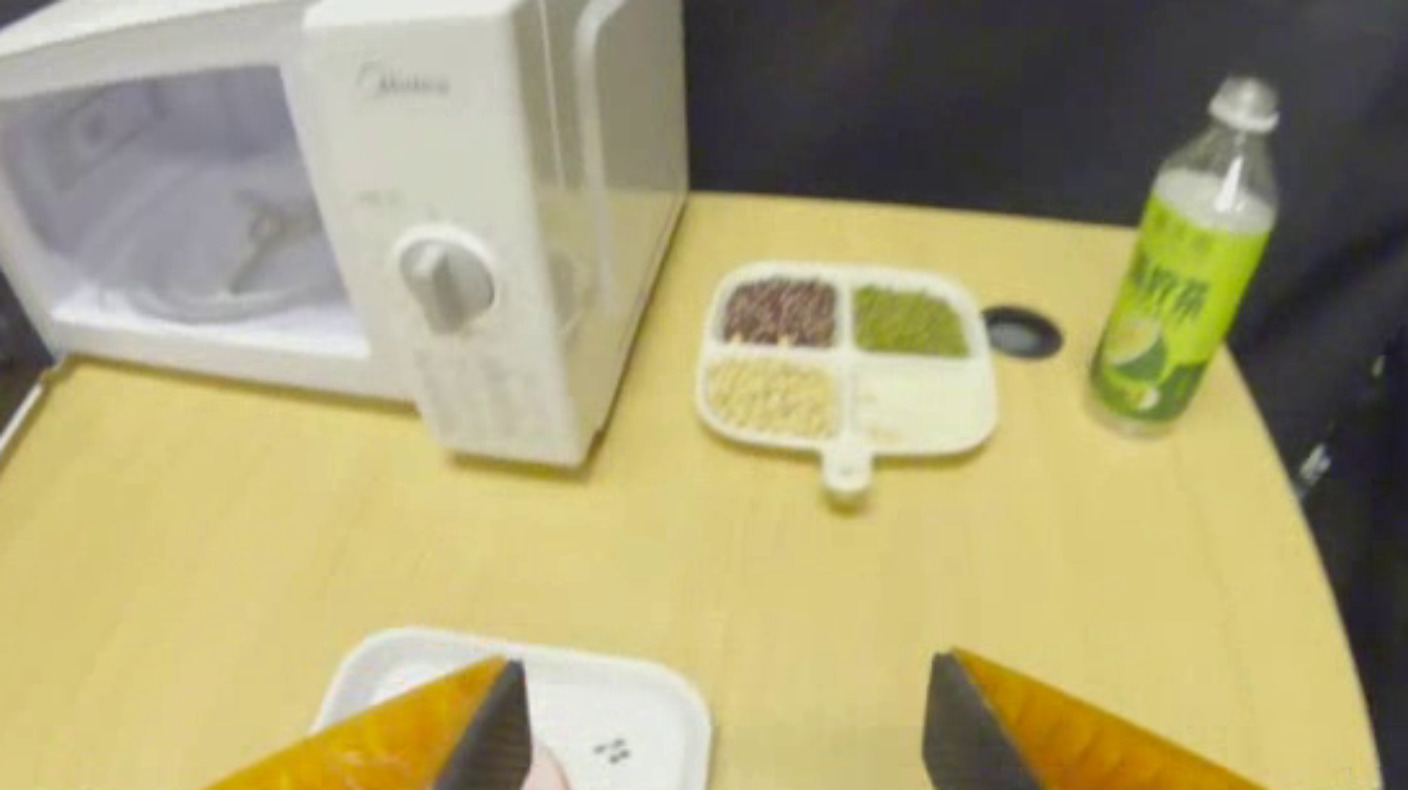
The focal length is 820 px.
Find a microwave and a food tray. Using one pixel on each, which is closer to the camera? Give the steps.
Microwave: at (310, 163), depth ≈ 30.4 cm
Food tray: at (858, 402), depth ≈ 42.4 cm
Compare the depths: 30.4 < 42.4
Closer to the camera: microwave
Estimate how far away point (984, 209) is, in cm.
70.1
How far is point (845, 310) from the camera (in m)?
0.491
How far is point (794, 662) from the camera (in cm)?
31.3
